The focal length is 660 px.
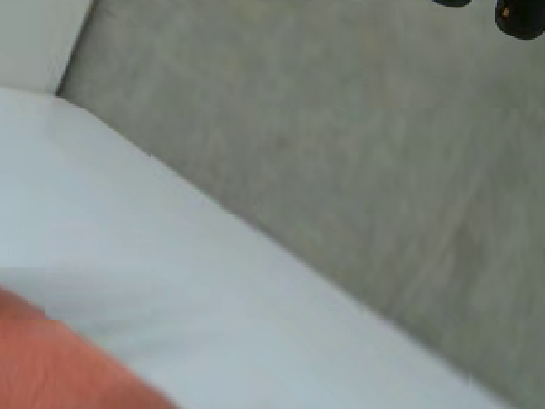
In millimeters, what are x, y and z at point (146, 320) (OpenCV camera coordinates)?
(-88, 81, 458)

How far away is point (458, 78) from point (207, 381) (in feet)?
1.301

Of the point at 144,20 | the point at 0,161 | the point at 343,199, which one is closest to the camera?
the point at 0,161

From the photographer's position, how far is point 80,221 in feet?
1.831

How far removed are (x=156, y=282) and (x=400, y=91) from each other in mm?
326

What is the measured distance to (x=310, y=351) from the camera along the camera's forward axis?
528mm

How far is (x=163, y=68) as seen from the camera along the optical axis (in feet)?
2.748

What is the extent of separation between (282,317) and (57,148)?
1.056ft

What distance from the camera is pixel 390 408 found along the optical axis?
19.90 inches

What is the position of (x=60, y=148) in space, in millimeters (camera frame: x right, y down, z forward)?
(-234, -62, 710)

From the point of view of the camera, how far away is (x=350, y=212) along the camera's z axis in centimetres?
70.4

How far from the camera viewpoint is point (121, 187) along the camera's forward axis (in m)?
0.680

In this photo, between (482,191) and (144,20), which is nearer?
(482,191)

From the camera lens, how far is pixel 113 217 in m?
0.598

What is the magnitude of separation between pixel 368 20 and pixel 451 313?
0.315m

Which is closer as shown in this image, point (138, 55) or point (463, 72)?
point (463, 72)

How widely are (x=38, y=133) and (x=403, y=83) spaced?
0.404m

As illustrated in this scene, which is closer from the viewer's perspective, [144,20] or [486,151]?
[486,151]

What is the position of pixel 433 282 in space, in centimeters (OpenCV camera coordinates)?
(15.9, 7.7, 65.8)

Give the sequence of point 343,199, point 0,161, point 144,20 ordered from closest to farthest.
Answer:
point 0,161
point 343,199
point 144,20

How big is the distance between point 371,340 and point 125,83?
485mm

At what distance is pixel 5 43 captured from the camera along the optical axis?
31.86 inches

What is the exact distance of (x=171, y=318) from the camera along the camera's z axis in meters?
0.476
